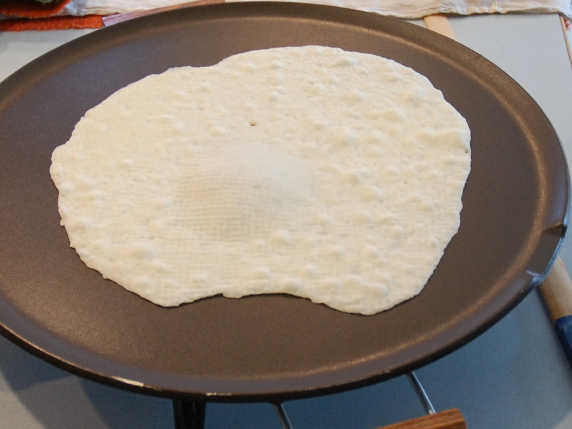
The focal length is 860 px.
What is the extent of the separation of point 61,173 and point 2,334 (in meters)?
0.21

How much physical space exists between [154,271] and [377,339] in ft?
0.63

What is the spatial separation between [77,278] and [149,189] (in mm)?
120

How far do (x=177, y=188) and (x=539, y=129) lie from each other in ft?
1.13

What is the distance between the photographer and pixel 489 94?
87 centimetres

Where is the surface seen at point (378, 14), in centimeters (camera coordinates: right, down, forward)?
(10, -22, 96)

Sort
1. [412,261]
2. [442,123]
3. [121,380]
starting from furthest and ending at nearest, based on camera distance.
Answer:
1. [442,123]
2. [412,261]
3. [121,380]

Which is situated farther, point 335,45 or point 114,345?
point 335,45

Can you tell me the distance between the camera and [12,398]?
2.45 feet

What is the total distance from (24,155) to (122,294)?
21cm

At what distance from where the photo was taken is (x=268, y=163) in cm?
78

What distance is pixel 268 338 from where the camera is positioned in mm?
657

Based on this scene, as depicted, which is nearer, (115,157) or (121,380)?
(121,380)

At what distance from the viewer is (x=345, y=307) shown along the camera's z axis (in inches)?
26.5

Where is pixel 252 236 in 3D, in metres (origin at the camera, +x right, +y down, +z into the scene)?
(-0.03, 0.02, 0.73)

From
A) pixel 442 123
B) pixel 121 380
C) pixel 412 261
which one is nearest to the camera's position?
pixel 121 380

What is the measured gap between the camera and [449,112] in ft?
2.80

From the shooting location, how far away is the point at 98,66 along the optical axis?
92 centimetres

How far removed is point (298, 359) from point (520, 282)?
7.1 inches

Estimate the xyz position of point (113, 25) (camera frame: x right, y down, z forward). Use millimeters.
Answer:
(-192, -210, 951)

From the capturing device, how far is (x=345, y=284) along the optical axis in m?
0.69

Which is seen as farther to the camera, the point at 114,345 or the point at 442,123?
the point at 442,123

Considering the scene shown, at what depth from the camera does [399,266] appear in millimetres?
707
